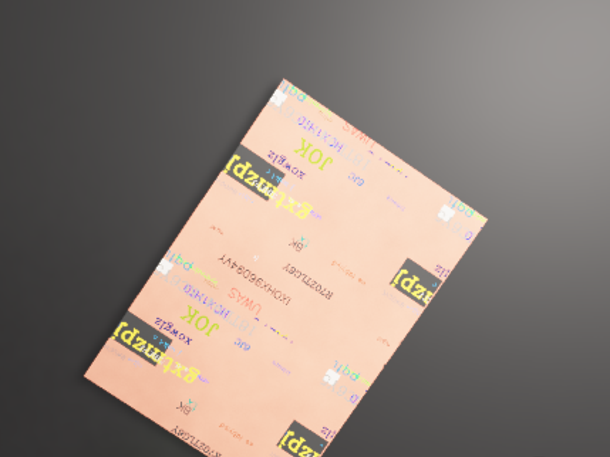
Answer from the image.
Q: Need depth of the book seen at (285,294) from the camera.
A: Measured from the camera, the book seen at (285,294) is 14.7 in away.
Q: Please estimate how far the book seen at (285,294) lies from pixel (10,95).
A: The real-world distance between the book seen at (285,294) and pixel (10,95) is approximately 8.3 in.
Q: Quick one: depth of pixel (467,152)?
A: The estimated depth of pixel (467,152) from the camera is 14.7 in.
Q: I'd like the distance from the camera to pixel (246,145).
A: As far as I can tell, pixel (246,145) is 14.3 in from the camera.
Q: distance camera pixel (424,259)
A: Pixel (424,259) lies at roughly 14.6 in from the camera.
